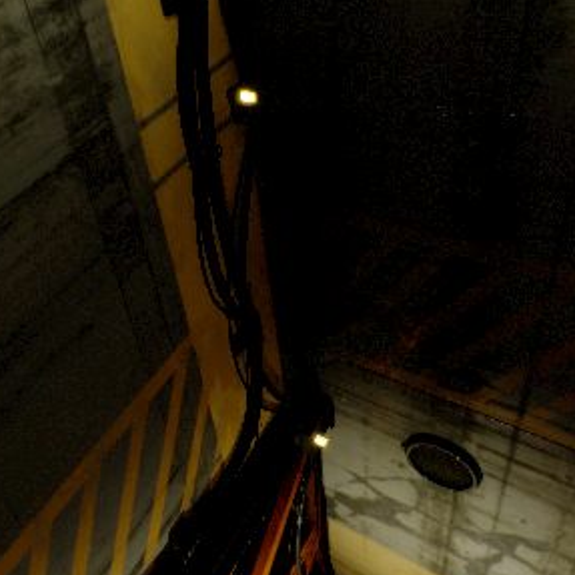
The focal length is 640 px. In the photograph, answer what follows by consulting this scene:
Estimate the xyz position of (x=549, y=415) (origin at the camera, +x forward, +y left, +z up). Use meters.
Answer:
(6.20, -2.31, -1.09)

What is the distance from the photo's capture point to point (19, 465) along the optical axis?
11.8ft

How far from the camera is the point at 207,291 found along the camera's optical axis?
485 centimetres

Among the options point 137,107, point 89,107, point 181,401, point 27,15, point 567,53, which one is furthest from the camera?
point 181,401

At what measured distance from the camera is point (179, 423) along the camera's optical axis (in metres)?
5.10

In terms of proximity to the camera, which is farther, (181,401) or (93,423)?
(181,401)

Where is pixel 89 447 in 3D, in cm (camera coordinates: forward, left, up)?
(414, 128, -99)

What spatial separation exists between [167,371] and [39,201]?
6.38ft

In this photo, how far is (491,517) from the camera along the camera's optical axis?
781 centimetres

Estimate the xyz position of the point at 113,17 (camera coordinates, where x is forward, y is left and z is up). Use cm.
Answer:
(311, 91, 141)

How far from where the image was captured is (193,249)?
450 cm

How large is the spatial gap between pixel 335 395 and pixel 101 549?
3.68 metres

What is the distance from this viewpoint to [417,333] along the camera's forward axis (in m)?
6.34

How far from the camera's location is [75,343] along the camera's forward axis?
12.1 ft

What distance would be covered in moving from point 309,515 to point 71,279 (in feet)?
23.1

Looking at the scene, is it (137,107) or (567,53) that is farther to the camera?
(567,53)

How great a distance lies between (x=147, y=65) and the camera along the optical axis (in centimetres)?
346

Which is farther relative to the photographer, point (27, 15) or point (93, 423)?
point (93, 423)

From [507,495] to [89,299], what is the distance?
5.45 m

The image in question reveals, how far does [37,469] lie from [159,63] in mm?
2463

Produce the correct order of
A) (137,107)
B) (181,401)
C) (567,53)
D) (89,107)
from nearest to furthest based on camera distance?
1. (89,107)
2. (137,107)
3. (567,53)
4. (181,401)

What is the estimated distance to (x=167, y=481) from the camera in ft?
17.1

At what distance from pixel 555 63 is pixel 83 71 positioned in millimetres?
2866
